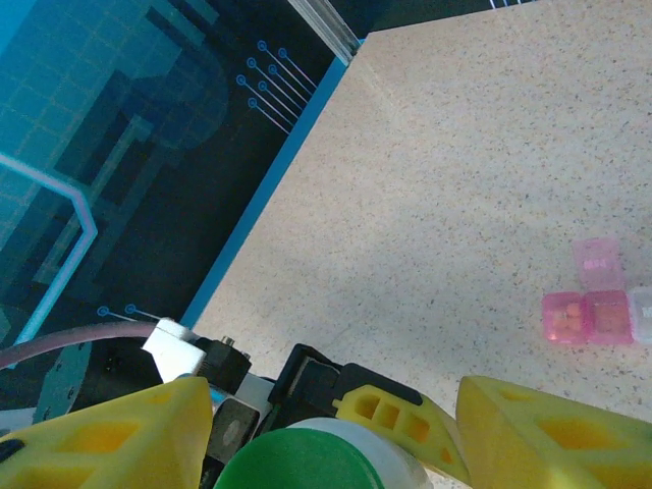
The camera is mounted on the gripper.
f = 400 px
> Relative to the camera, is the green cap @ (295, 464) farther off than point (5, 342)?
no
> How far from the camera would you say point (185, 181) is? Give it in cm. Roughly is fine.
69 cm
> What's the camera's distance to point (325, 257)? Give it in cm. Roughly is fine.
55 cm
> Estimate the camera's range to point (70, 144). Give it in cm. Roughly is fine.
58 cm
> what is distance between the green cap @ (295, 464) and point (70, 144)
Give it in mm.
646 mm
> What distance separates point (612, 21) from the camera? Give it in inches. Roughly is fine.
16 in
